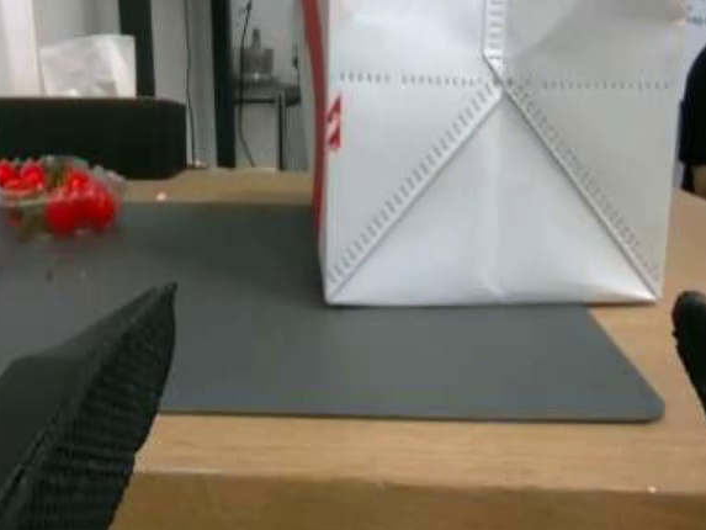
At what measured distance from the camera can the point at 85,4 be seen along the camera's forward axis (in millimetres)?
981

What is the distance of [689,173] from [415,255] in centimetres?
185.5

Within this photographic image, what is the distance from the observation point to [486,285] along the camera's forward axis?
0.340 m

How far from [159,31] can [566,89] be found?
3.229 ft

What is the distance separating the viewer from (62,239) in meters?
0.490

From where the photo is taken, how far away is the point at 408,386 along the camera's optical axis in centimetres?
25.3

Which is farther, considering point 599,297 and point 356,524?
point 599,297

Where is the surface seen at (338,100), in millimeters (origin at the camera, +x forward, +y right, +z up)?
(322, -8, 66)

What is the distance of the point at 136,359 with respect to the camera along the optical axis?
10.0cm

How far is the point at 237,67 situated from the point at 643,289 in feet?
5.658

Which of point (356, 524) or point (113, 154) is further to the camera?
point (113, 154)

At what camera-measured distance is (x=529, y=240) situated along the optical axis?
1.108 ft

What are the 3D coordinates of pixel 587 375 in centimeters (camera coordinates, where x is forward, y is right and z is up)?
(26.0, 10.4, -3.7)

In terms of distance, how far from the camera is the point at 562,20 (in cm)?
32.0

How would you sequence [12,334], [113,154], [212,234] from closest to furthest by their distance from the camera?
[12,334] < [212,234] < [113,154]

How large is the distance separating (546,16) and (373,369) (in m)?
0.175

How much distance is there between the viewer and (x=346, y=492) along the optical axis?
0.197 metres

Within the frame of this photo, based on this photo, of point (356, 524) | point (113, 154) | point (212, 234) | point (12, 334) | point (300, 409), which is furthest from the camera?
point (113, 154)

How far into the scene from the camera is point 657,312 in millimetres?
331

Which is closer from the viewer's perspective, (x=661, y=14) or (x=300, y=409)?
(x=300, y=409)

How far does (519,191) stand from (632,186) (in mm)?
64

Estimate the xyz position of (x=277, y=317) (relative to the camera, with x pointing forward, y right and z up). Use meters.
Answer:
(0.326, -0.041, -0.022)

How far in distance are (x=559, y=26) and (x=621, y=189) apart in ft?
0.253
